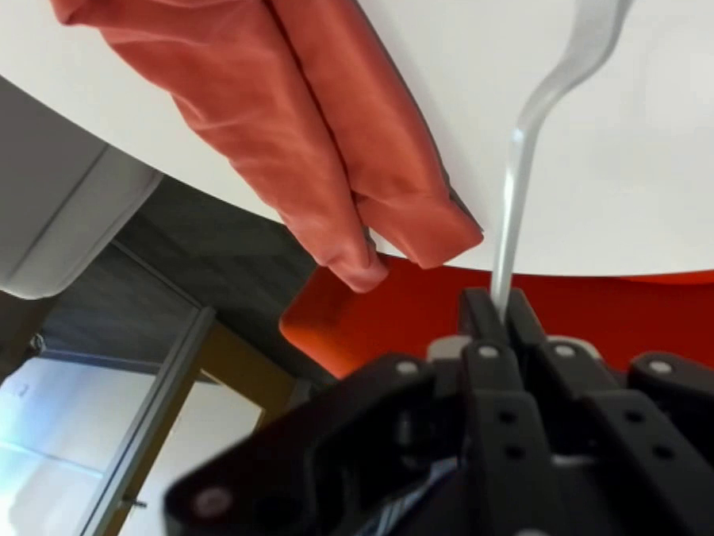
Point [677, 271] lies at roughly 41.8 cm from the camera.
Point [619, 271] lies at roughly 44.3 cm from the camera.
Point [172, 26] lies at roughly 29.4 cm from the camera.
Point [205, 421] lies at roughly 394.8 cm from the camera.
